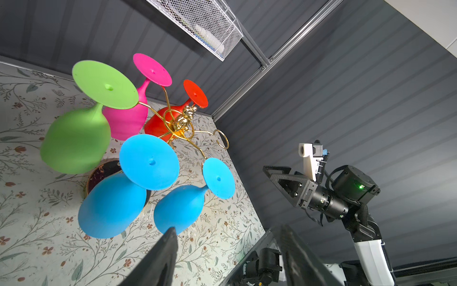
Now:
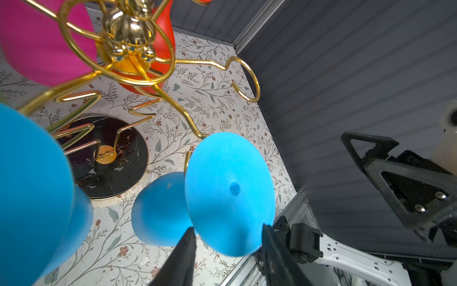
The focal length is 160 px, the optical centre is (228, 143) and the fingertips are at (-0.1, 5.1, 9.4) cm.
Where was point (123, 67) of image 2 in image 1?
[177, 133]
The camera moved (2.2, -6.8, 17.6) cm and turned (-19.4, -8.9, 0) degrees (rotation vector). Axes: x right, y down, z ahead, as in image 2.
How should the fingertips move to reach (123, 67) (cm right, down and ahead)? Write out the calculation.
Match in image 1: (177, 133)
Lens distortion: small
With the camera's turn undone = (177, 133) rotated by (19.4, 8.9, 0) degrees = (201, 77)
Shift in x = 201 - 123 = 78 px
Pixels from centre = 201 - 228 = -27 px
Depth = (focal length × move right - pixels from centre × move ahead) / shift = (160 × 2.2 - (-27) × 17.6) / 78 = (352 - (-475.2)) / 78 = 827.2 / 78 = 10.6 cm
Right of the camera ≈ -6.9 cm
Down from the camera ≈ -4.7 cm
Offset = (right, down, depth) - fingertips = (-6.9, -4.7, 10.6) - (-0.1, 5.1, 9.4) = (-6.8, -9.8, 1.2) cm
Between the fingers? no
